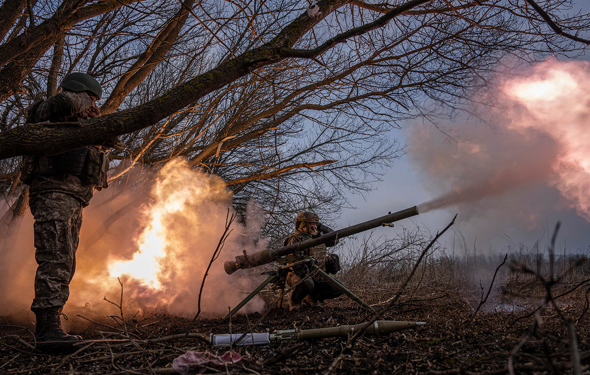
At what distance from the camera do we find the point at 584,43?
3700 mm

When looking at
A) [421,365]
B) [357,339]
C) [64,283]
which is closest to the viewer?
[421,365]

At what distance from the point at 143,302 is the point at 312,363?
4617mm

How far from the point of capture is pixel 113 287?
6.40 meters

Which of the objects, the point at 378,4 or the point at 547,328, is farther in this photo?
the point at 378,4

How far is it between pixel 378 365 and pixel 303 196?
27.6ft

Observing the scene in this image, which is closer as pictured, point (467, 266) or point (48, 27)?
point (48, 27)

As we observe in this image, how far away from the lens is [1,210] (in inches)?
323

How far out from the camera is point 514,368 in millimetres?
2061

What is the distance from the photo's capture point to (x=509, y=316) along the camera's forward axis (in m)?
3.96

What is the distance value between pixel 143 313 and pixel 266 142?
5.79 meters

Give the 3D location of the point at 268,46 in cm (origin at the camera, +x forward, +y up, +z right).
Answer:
(341, 126, -24)

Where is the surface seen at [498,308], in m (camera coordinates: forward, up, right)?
(5.27, -1.66, 2.78)

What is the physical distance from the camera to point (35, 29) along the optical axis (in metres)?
4.25

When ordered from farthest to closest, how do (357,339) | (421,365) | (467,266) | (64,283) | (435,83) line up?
(467,266), (435,83), (64,283), (357,339), (421,365)

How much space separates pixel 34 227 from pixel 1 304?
127 inches

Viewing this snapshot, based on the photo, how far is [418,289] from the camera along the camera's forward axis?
7.54 meters

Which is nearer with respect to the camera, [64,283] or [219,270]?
[64,283]

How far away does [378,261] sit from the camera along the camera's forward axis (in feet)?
30.3

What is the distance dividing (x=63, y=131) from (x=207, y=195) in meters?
5.06

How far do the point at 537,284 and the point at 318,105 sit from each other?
5.28 m

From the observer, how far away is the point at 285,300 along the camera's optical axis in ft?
22.5

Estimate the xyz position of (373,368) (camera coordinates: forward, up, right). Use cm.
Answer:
(246, -116, 50)
